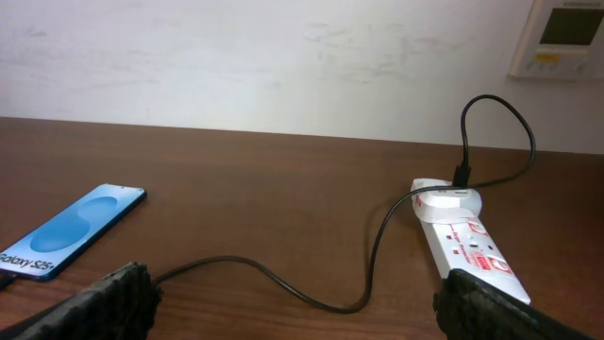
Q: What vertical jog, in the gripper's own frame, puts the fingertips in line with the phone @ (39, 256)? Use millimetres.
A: 139 millimetres down.
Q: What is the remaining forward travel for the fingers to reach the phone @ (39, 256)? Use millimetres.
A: 171 millimetres.
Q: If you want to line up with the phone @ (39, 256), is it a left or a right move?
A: Left.
